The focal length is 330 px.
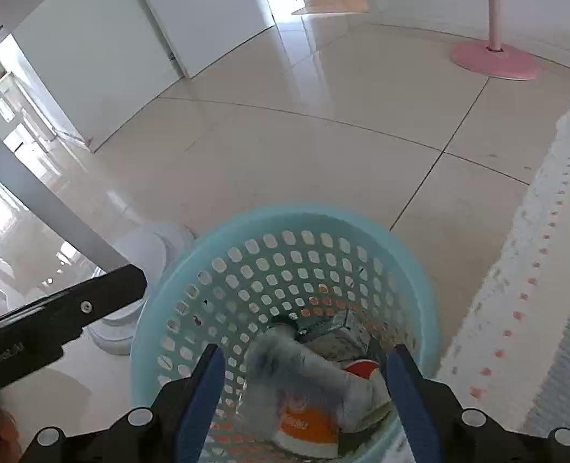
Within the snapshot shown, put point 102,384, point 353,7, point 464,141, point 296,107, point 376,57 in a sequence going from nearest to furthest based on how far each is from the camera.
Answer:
point 102,384 < point 464,141 < point 296,107 < point 376,57 < point 353,7

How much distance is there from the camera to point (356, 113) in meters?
0.977

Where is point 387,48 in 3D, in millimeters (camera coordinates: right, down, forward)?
(424, -817, 1261)

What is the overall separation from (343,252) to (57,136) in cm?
276.3

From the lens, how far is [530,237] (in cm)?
18.3

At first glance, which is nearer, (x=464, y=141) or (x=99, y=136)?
(x=464, y=141)

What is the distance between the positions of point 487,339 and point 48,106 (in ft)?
6.988

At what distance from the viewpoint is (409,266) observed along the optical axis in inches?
9.87

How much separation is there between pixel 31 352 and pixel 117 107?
1802 millimetres

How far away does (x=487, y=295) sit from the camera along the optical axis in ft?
0.600

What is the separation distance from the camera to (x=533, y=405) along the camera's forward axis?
11.0 cm

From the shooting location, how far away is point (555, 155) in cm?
22.6

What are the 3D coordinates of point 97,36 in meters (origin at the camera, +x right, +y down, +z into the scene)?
(-0.945, -1.005, 1.266)

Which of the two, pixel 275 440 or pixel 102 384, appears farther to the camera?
pixel 102 384

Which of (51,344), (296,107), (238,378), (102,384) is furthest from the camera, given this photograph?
(296,107)

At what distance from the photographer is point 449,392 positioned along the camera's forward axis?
0.079 m

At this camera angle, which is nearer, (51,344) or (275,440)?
(51,344)

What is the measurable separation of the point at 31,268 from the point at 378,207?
4.394ft

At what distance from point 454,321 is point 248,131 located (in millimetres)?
866

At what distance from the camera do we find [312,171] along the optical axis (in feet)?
2.815

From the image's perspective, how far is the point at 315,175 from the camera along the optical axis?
84.8 centimetres

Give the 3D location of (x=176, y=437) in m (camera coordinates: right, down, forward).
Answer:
(-0.028, 0.050, 0.068)

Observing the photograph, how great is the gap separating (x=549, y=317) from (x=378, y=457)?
134mm
